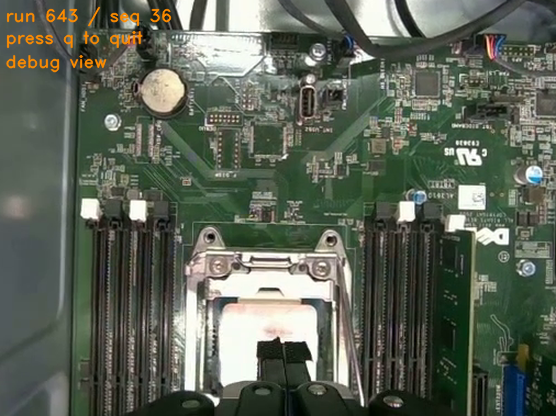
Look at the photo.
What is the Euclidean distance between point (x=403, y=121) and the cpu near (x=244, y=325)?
4.7 inches
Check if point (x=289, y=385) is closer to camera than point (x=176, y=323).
Yes
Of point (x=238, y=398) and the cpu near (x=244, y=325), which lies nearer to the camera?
Point (x=238, y=398)
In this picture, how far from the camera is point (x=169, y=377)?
7.9 inches
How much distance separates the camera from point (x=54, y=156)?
7.2 inches
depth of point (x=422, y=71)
8.1 inches
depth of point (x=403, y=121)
8.1 inches
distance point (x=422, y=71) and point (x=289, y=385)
6.1 inches
